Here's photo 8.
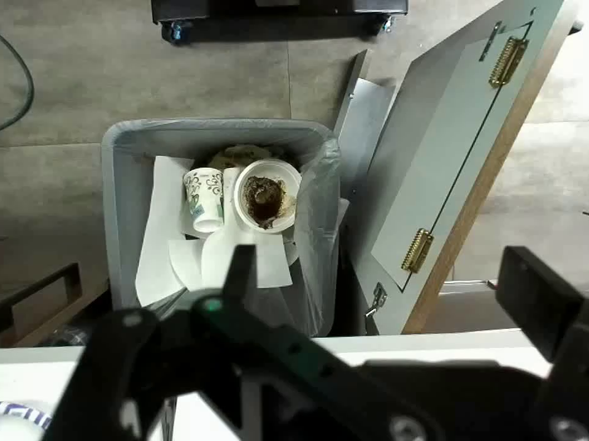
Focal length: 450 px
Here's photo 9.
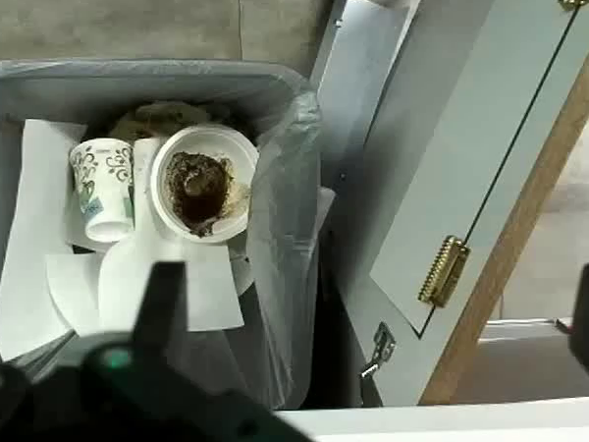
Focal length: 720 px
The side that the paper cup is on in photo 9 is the left.
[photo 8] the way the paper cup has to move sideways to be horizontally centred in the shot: right.
